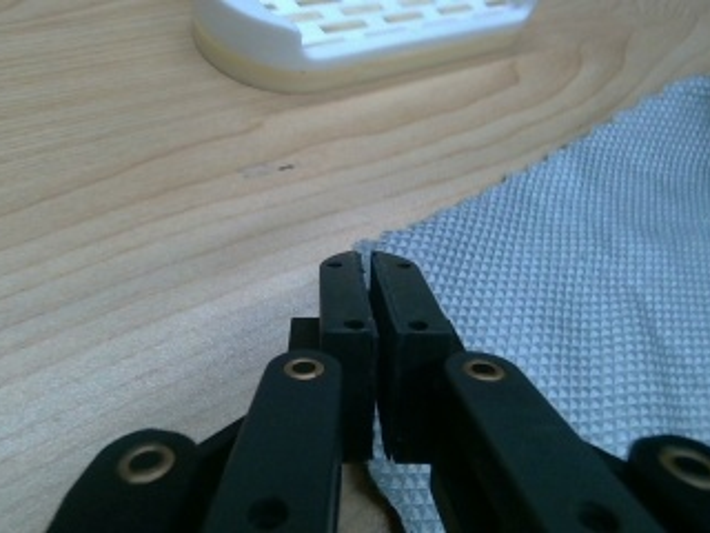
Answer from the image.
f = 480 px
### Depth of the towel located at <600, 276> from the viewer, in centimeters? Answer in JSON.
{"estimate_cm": 15}

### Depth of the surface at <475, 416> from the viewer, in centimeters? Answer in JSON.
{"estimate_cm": 6}

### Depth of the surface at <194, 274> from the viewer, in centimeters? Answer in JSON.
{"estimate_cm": 12}

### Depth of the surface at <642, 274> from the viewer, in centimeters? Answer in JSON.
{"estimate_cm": 16}

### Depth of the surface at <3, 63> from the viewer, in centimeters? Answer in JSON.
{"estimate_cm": 15}

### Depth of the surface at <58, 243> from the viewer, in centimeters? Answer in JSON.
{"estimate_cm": 12}

